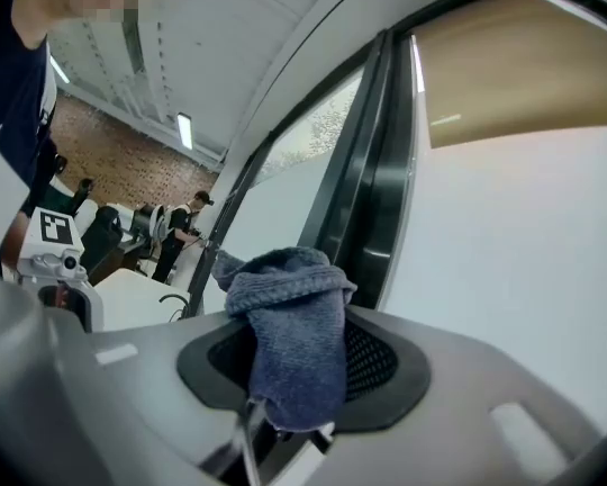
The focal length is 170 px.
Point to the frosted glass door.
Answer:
[531,243]

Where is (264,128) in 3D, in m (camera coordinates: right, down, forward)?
(-0.482, -1.379, 1.755)

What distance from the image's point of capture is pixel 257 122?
65.51 inches

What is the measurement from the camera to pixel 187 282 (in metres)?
2.23

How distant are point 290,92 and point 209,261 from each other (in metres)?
1.85

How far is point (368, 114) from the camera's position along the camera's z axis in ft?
1.13

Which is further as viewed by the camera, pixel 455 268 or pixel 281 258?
pixel 455 268

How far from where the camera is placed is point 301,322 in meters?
0.09

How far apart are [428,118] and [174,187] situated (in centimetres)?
433.6

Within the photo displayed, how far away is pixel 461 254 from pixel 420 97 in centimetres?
40.6

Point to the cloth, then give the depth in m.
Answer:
(291,333), 0.085 m

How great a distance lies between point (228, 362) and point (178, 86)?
3.06 meters

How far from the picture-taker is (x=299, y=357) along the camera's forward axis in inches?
3.27

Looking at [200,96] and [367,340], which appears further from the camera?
[200,96]

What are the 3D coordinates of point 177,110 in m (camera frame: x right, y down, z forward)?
(-2.176, -2.162, 1.942)

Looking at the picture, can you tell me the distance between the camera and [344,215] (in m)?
0.30

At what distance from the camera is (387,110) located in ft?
1.09

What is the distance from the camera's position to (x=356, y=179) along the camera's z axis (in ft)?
1.01

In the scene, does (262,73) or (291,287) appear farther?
(262,73)
